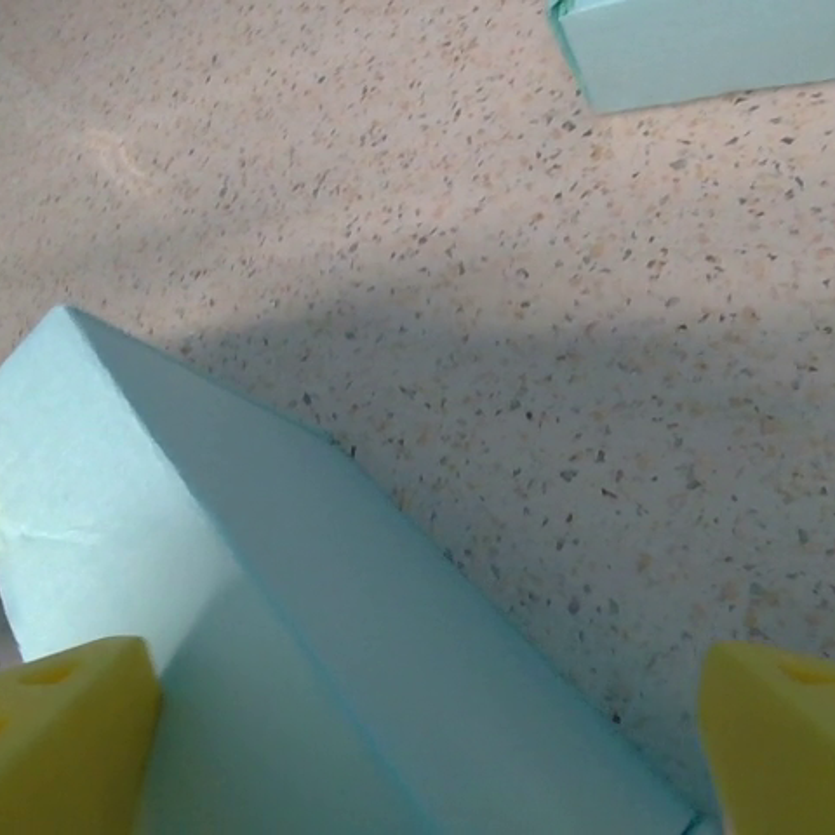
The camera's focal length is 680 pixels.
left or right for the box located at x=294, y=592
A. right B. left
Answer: B
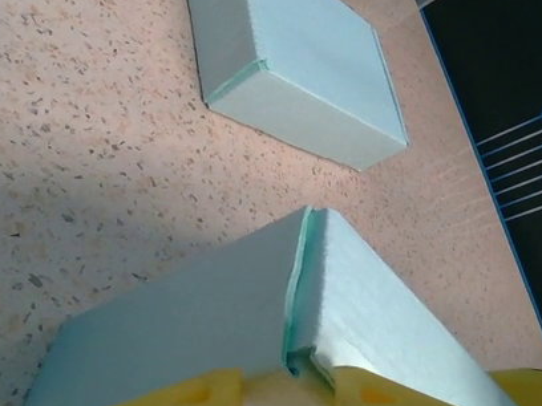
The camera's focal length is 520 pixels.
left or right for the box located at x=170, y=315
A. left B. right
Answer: A
